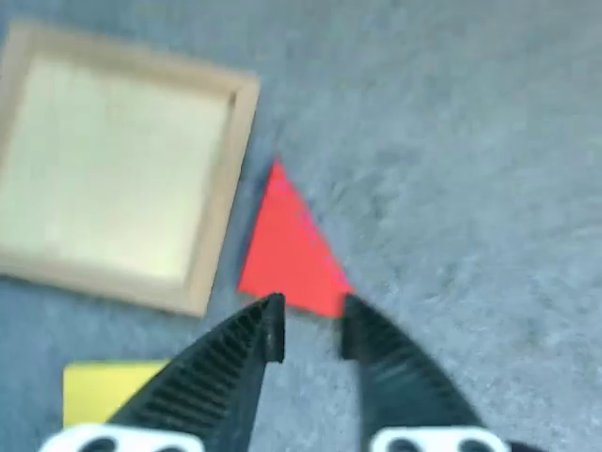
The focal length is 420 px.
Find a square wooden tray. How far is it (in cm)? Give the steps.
Pixel: (124, 138)
Edges: (83, 291), (136, 48)
Span in pixels = √((136 − 83)² + (291 − 48)²) = 249 px
Physical span ≈ 11.8 cm
Distance = focal length × physical span ÷ span in pixels = 420 × 11.8 ÷ 249 = 19.9 cm
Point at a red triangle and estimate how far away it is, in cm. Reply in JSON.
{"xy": [292, 261], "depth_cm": 21.0}
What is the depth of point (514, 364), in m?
0.23
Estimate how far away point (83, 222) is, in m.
0.20
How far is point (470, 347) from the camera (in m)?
0.22
